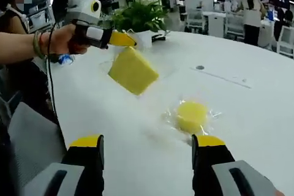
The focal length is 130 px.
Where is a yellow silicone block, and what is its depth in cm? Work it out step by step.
Pixel: (132, 70)
Edge pixels: (117, 56), (148, 87)
Size in the image = √((148 − 117)² + (87 − 56)²) = 44 px
Actual size ≈ 8.8 cm
Depth = focal length × actual size / size in the image = 130 × 8.8 / 44 = 26.0 cm
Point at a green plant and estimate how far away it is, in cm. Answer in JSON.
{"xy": [141, 14], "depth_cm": 72.6}
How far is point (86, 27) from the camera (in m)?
0.228
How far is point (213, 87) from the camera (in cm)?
43.3
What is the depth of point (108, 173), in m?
0.230
